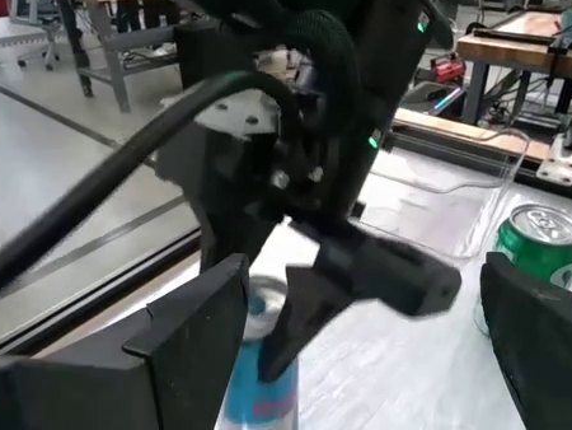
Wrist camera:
<question>Sweeping a sheet leftward across the whole view, which ends up covered last: the Spindrift can seen at (259, 409) or the green can seen at (539, 239)?</question>
<answer>the Spindrift can</answer>
<question>After swapping the Spindrift can seen at (259, 409) with the green can seen at (539, 239), is the Spindrift can seen at (259, 409) on the left or right side of the green can seen at (539, 239), as seen by the camera?</question>
<answer>right</answer>
